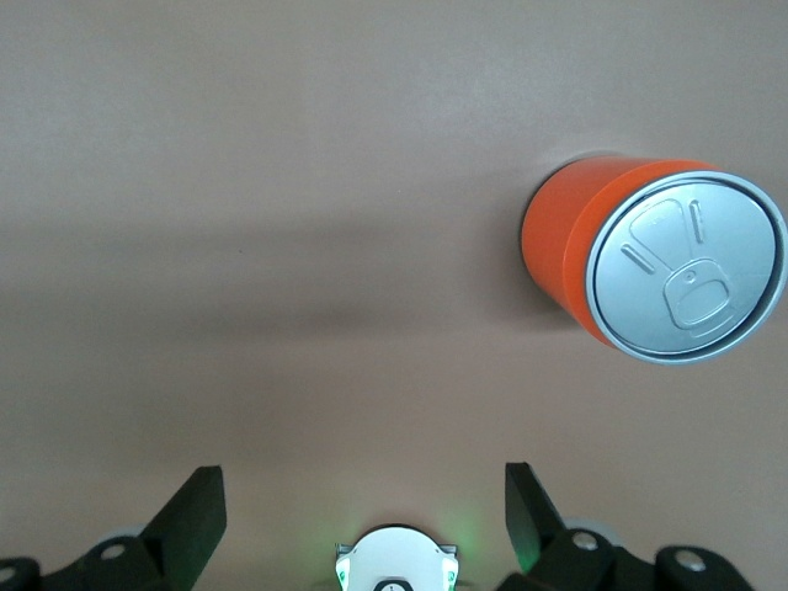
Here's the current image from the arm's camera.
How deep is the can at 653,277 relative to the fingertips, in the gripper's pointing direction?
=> approximately 9.2 in
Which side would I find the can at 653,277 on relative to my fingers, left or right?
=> right
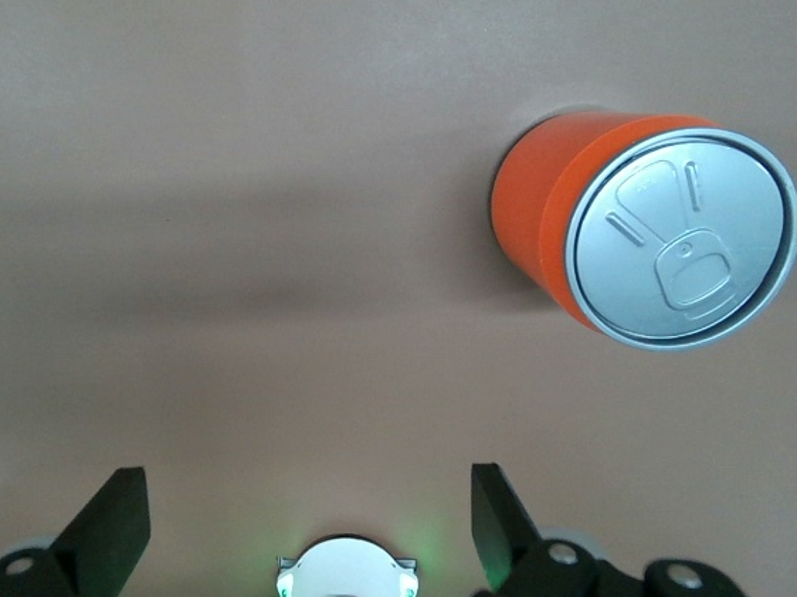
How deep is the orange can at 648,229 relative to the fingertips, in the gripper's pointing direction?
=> approximately 9.1 in
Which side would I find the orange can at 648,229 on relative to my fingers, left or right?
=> right
